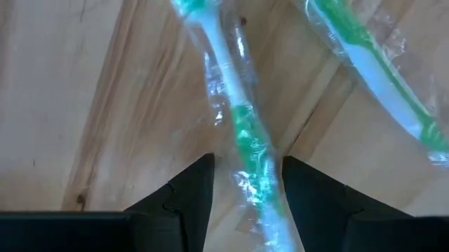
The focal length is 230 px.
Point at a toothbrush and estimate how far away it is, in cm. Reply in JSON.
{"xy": [384, 80], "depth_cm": 9.7}
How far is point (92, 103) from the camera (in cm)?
9.1
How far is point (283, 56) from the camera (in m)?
0.09
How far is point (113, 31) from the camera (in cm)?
8.2
